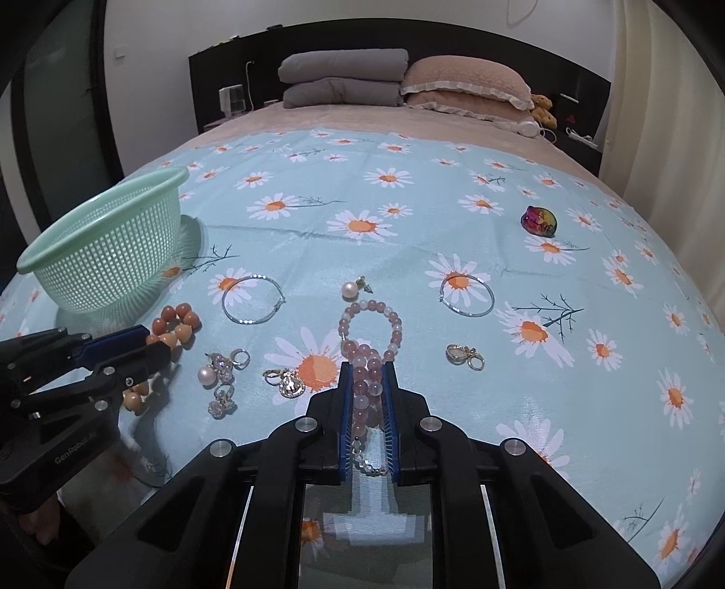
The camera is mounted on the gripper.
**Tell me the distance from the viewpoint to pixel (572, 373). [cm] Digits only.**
14.4

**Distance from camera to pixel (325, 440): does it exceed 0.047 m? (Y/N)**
Y.

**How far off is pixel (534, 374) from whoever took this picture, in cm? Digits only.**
14.7

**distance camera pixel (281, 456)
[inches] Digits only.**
2.5

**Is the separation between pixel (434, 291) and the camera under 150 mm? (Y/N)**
N.

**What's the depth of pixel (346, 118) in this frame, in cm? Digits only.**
72.6

